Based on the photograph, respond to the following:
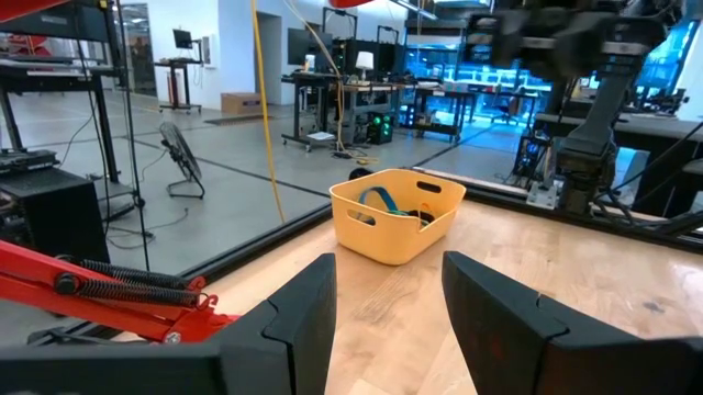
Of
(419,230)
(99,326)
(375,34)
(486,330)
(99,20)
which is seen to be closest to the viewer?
(486,330)

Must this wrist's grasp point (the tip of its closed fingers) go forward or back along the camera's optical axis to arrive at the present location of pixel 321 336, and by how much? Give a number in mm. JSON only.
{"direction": "back", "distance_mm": 30}

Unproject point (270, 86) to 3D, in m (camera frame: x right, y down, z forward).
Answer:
(-1.296, -1.780, 5.495)

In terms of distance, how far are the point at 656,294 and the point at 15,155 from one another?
2.159 metres

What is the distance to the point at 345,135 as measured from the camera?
486.7 cm

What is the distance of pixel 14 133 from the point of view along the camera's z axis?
207.5 cm

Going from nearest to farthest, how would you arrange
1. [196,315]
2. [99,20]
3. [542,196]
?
[196,315] → [542,196] → [99,20]

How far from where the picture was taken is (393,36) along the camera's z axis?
478.4cm

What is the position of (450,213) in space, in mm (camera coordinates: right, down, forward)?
(142, 18, 525)

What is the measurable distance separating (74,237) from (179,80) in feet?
16.068

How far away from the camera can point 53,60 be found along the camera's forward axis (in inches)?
83.61

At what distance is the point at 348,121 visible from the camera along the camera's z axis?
4800mm

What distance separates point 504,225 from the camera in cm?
62.3

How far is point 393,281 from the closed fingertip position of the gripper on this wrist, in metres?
0.332

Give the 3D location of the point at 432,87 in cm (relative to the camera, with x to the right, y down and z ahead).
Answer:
(103.0, -151.0, 470.8)

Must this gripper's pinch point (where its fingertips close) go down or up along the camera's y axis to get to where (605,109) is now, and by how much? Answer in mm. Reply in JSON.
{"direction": "up", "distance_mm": 178}

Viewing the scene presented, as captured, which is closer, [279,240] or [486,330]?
[486,330]

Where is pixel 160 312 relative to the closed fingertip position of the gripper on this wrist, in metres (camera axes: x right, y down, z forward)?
(-0.128, 0.048, 0.105)

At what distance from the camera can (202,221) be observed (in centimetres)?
244.2

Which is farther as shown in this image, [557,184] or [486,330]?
[557,184]

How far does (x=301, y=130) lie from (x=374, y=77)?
1256 millimetres

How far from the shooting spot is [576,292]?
0.437 meters

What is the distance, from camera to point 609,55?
362 mm

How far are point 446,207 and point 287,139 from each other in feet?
15.208

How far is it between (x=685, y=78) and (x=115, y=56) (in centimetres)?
460.4

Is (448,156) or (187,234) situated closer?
(187,234)

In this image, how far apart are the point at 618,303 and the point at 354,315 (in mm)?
321
